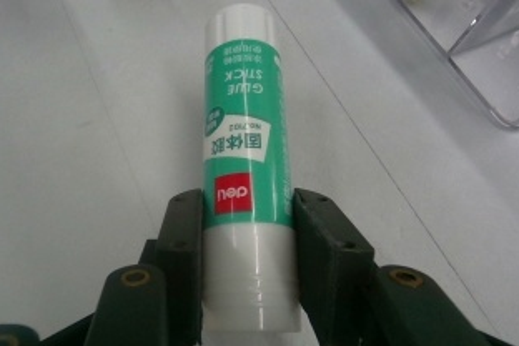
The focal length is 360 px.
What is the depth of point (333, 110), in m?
0.153
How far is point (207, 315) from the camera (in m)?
0.076
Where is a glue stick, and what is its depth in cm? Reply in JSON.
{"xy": [252, 303], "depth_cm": 7.3}
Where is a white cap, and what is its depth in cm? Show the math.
Position in the image: (242, 20)
Opposite edges: (207, 30), (273, 24)
Size in pixels = √((273 − 207)² + (30 − 24)²) = 66 px
Actual size ≈ 1.8 cm
Distance = focal length × actual size ÷ size in pixels = 360 × 1.8 ÷ 66 = 9.8 cm
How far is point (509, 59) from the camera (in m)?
0.160
